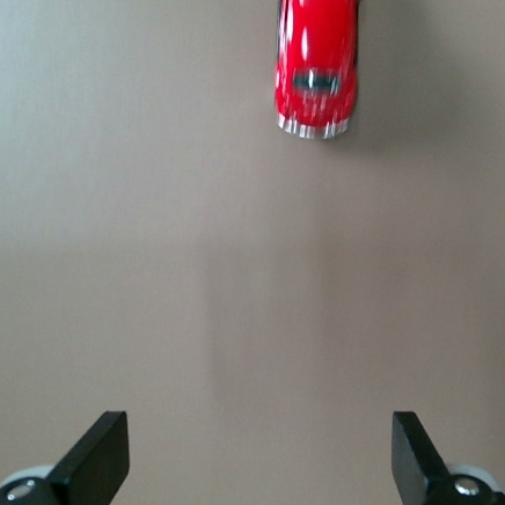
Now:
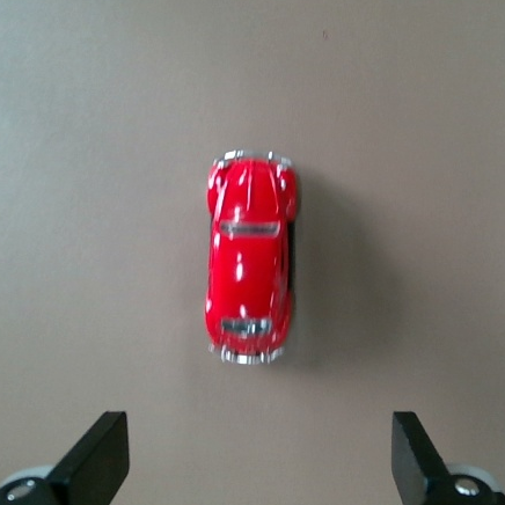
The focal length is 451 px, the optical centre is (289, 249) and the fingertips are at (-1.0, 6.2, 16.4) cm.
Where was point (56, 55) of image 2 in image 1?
out of view
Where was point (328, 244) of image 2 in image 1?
[391, 29]
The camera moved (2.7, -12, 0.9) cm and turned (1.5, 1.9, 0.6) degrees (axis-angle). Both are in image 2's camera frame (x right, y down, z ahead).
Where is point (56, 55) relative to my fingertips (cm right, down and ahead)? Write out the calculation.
In image 1: out of view, so can't triangulate
Depth by eye ≈ 24.4 cm
Right of the camera ≈ -12.8 cm
Down from the camera ≈ -10.7 cm
Offset = (right, down, depth) - fingertips = (-12.8, -10.7, 24.4) - (-1.0, 6.2, 16.4) = (-11.8, -16.9, 8.0) cm
Would closing now pinch that exact spot? no
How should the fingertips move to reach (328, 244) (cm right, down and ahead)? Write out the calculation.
In image 1: (391, 29)
Lens distortion: small
Without the rotation = (391, 29) rotated by (-1.5, -1.9, -0.6) degrees = (372, 44)
Shift in y = 44 - 244 = -200 px
Pixels from centre = 44 - 249 = -205 px
Depth = (focal length * move down - pixels from centre * move ahead) / shift = (451 * (-12) - (-205) * 0.9) / (-200) = (-5412 - (-184.5)) / (-200) = -5227.5 / (-200) = 26.1 cm
Right of the camera = (x - centre x) * depth / focal length = (328 - 289) * 26.1 / 451 = 2.3 cm
Down from the camera = (y - centre y) * depth / focal length = (244 - 249) * 26.1 / 451 = -0.3 cm
Offset = (right, down, depth) - fingertips = (2.3, -0.3, 26.1) - (-1.0, 6.2, 16.4) = (3.3, -6.5, 9.7) cm
Would closing now pinch that exact spot? no
